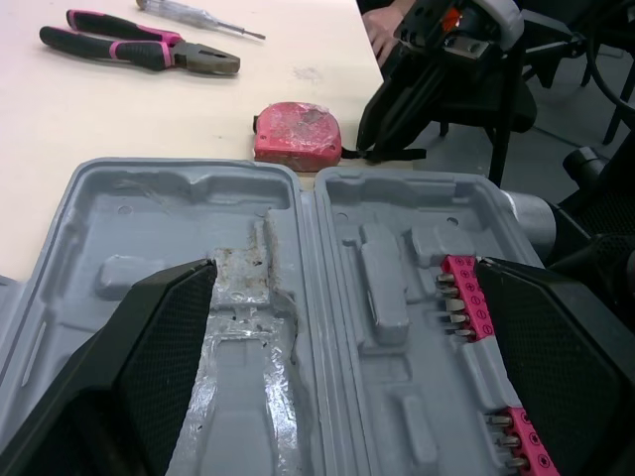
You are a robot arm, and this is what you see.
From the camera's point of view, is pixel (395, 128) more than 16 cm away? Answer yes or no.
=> Yes
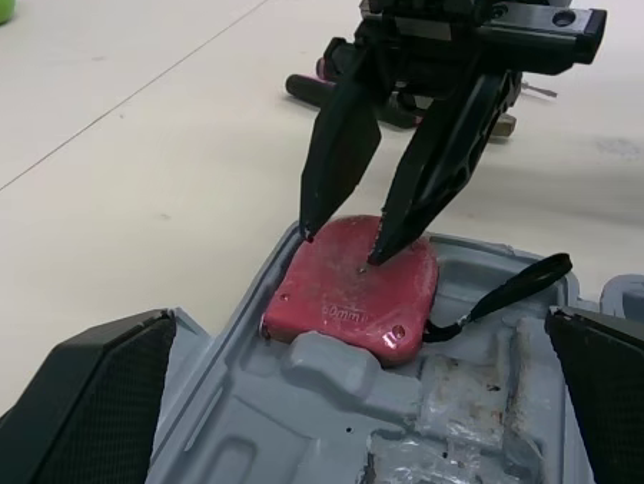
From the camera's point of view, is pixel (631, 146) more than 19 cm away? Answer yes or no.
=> Yes
